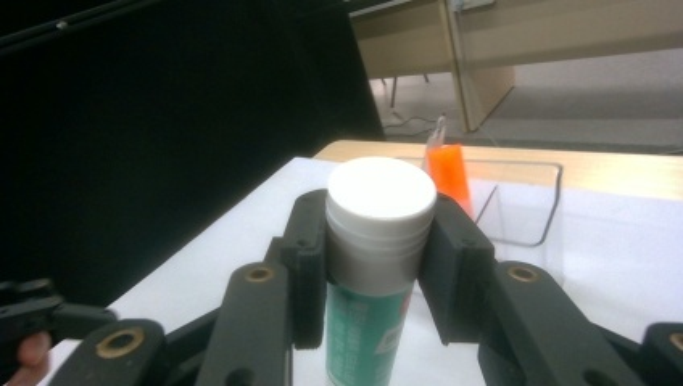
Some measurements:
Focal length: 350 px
Q: Locate a white cap with one point.
A: [379, 198]
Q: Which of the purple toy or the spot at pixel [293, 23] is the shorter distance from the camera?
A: No purple toy in view, so I can't say.
Q: quick q: the spot at pixel [658, 245] farther from cam than the spot at pixel [356, 20]?
A: No.
Q: Distance of the spot at pixel [571, 102] from the lens? Round it.
A: 1.7 metres.
